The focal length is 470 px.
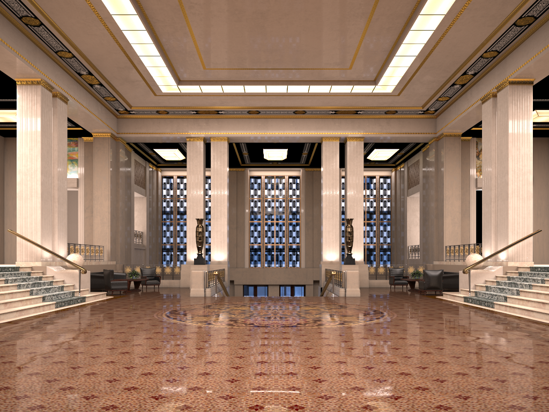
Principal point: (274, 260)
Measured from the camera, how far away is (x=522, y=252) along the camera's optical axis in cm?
1362

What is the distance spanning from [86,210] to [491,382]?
61.9 feet

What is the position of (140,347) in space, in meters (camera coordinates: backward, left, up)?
(-6.18, 1.76, -1.14)

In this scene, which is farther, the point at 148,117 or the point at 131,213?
the point at 131,213

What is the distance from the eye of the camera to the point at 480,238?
27456 mm

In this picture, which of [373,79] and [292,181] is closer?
[373,79]

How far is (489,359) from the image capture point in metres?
5.41

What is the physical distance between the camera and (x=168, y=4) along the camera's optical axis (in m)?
11.6

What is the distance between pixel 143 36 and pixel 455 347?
11671mm

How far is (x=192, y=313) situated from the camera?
10268 mm

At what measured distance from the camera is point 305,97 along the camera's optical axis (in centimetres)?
1796

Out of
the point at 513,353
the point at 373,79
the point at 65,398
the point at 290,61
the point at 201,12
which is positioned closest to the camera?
the point at 65,398

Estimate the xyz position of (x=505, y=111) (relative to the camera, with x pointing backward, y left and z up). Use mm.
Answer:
(-13792, -6755, 4346)

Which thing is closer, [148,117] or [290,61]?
[290,61]

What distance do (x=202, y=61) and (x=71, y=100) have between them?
4.53 metres

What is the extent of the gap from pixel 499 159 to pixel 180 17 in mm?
9924

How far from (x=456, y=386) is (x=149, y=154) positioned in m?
22.2

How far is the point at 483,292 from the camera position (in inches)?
487

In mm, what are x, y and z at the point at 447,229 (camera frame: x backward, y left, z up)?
(-19348, -7082, 1244)

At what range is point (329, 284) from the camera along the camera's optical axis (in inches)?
689

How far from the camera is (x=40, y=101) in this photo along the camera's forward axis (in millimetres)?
13616

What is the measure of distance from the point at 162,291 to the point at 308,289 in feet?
35.7

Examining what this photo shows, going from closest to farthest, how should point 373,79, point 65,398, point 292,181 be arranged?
point 65,398, point 373,79, point 292,181
